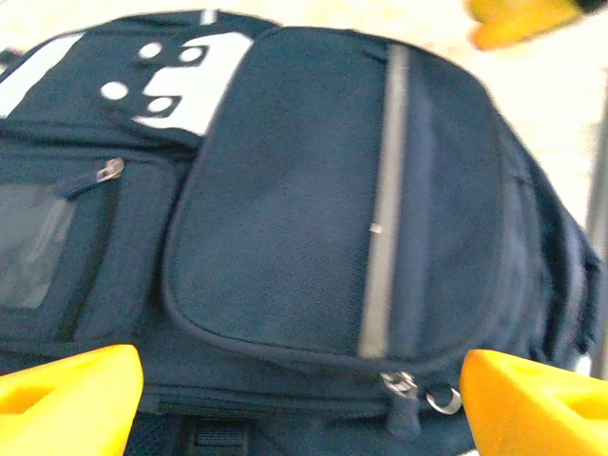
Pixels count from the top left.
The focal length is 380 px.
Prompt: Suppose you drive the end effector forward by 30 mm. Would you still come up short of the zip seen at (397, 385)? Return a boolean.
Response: True

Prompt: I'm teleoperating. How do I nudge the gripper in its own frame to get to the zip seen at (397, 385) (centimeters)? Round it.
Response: Right by 4 cm / down by 6 cm / forward by 5 cm

